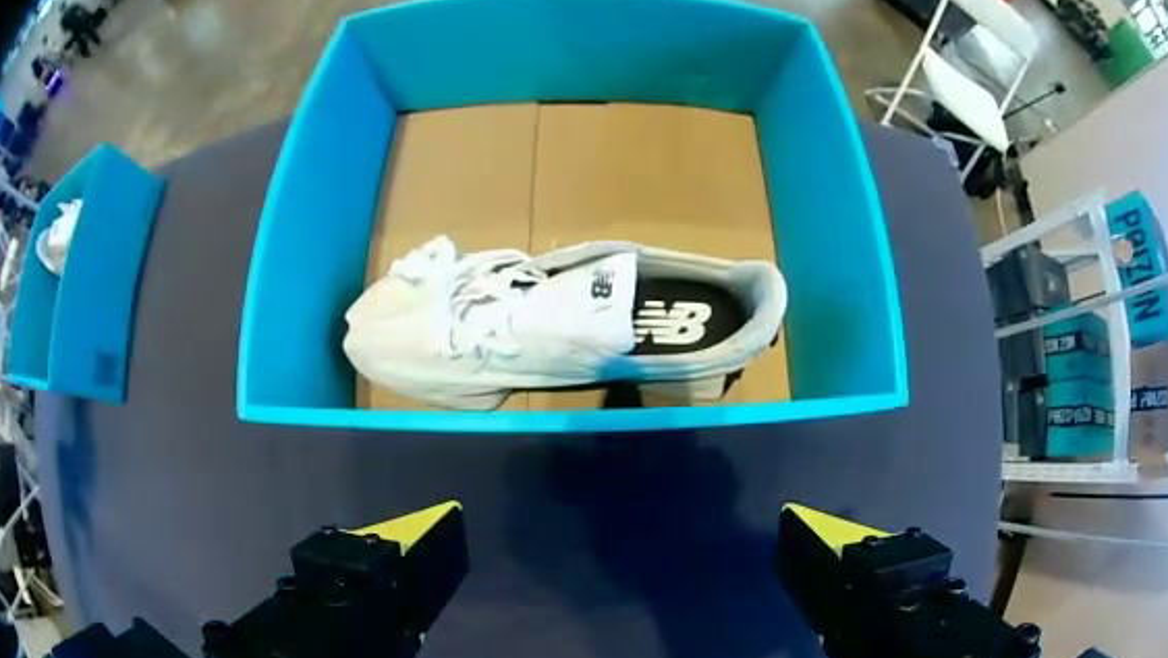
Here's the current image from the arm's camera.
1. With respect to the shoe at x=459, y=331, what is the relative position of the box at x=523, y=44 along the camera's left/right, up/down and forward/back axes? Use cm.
1.2 to the right, 23.5 up, 4.6 forward
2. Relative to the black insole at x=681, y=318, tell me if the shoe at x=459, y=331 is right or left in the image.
left
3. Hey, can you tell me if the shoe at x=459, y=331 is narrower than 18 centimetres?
yes
